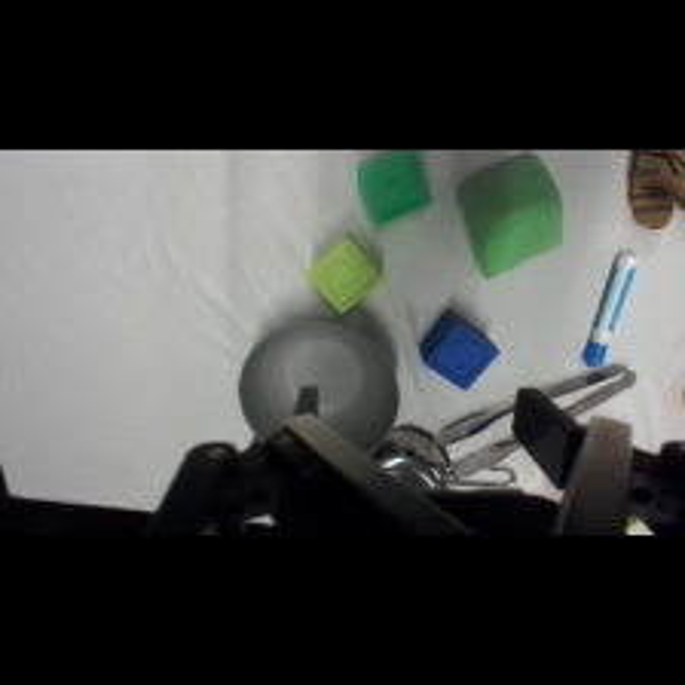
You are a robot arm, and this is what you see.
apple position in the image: Not visible
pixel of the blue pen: (613, 310)
